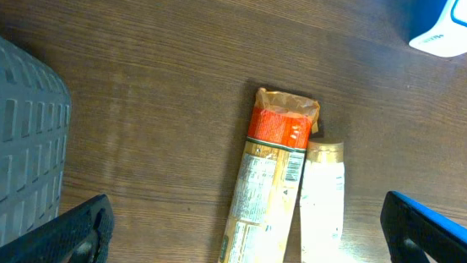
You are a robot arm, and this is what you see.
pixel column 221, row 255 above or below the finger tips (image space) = below
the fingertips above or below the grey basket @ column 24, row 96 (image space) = below
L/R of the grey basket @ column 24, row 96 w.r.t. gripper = left
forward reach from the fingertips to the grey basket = 10 centimeters
